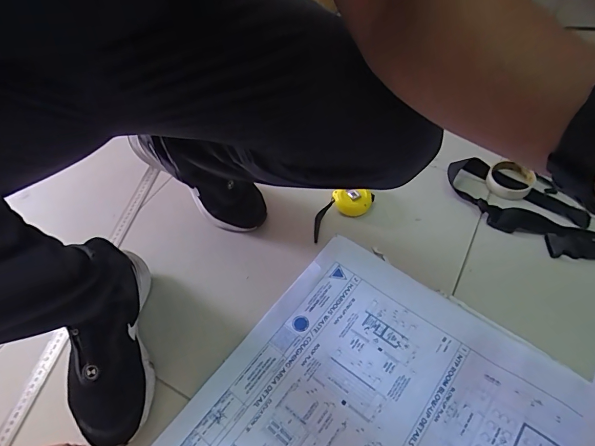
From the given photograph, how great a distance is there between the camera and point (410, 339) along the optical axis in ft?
1.84

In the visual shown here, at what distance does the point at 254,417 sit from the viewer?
51.5 cm

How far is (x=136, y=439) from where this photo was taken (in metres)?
0.51

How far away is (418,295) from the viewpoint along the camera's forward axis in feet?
1.97

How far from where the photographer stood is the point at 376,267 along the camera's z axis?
0.64 meters

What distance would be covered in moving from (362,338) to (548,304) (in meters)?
0.34

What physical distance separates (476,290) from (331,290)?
0.942 ft

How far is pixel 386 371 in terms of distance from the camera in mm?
535

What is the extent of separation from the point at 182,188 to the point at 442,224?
503mm

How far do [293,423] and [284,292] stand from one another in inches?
7.82

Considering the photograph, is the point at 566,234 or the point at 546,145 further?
the point at 566,234

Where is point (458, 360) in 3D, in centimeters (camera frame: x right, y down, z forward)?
(23.4, 20.1, 53.7)

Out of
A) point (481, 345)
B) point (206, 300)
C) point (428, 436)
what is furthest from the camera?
point (206, 300)

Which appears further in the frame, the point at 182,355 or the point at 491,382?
the point at 182,355

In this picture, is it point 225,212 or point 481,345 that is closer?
point 481,345

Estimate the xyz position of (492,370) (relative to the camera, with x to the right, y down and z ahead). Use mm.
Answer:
(278, 211, 521)

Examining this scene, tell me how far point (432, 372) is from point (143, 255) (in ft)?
1.71

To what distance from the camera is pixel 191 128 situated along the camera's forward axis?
1.369ft

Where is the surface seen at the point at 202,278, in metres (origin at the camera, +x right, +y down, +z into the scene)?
(-0.165, 0.098, 0.662)

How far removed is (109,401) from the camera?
1.644 ft

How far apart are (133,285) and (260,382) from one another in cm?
23.6

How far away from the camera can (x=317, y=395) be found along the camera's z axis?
0.53 metres

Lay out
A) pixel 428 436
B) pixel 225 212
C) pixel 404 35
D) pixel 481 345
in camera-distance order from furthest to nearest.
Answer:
pixel 225 212 > pixel 481 345 > pixel 428 436 > pixel 404 35
